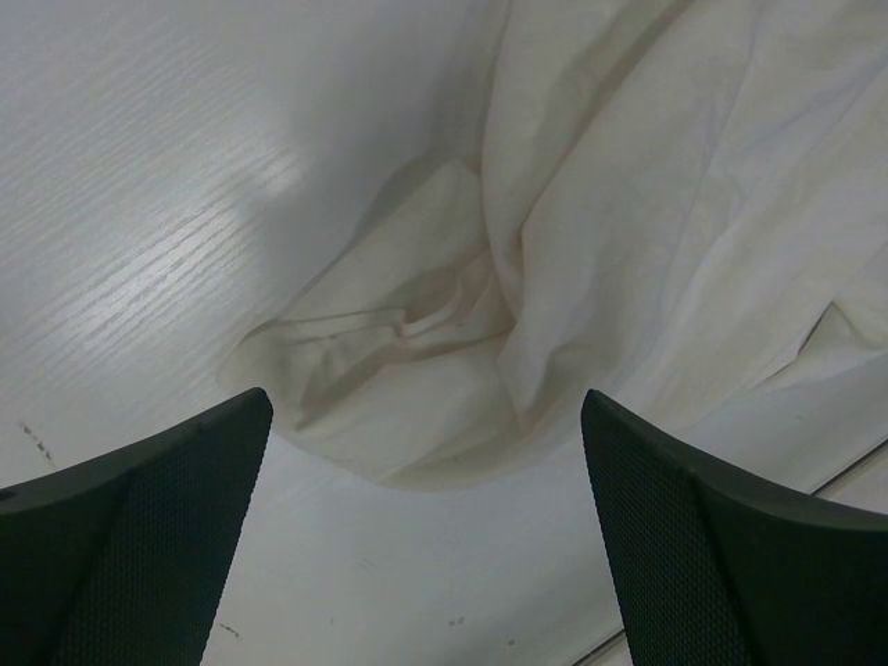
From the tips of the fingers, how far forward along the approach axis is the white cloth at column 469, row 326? About 7.9 cm
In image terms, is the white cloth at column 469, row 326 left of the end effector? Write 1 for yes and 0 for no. 0
